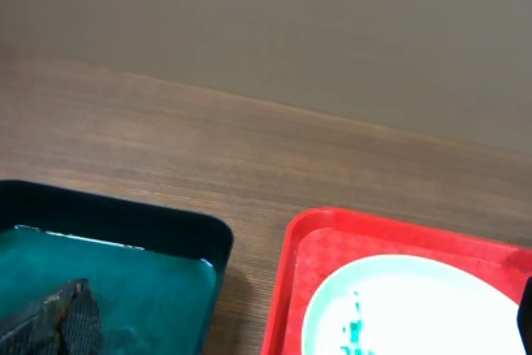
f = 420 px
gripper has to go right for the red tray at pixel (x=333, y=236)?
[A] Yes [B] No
[A]
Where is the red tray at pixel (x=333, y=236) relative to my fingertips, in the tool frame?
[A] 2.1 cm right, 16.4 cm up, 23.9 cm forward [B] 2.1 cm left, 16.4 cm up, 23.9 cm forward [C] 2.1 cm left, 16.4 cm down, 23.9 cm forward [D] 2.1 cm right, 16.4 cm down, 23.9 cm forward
[D]
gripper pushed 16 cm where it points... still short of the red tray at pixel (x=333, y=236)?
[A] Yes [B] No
[A]
